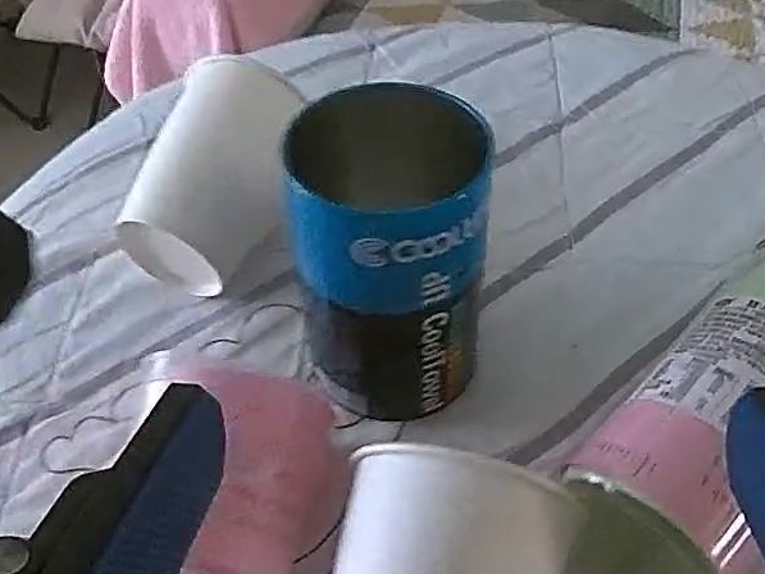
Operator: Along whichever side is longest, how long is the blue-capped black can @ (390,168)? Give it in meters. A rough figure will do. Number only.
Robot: 0.12
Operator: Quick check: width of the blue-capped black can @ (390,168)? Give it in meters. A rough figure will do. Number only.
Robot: 0.06
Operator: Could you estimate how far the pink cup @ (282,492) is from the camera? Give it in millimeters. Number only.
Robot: 219
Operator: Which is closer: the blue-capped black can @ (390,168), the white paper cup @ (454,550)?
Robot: white paper cup
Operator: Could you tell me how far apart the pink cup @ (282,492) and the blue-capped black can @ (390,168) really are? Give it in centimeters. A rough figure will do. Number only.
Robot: 11
